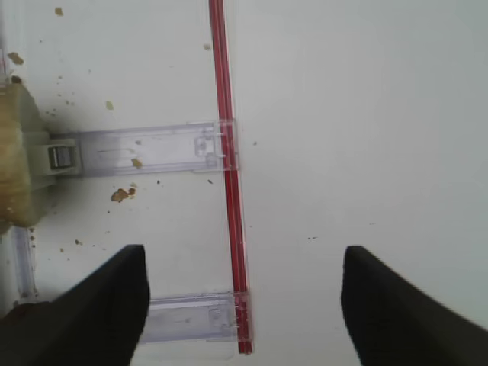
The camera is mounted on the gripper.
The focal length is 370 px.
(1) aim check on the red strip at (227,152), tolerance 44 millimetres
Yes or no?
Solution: Yes.
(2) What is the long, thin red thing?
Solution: It looks like a narrow red strip or line running along the white surface.
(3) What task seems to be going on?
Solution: It's unclear, but it may be cleaning up the brown bits on the white surface.
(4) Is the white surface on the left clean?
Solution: No, scattered with bits
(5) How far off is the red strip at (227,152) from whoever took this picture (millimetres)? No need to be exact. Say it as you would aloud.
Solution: Two hundred seventy-nine millimetres.
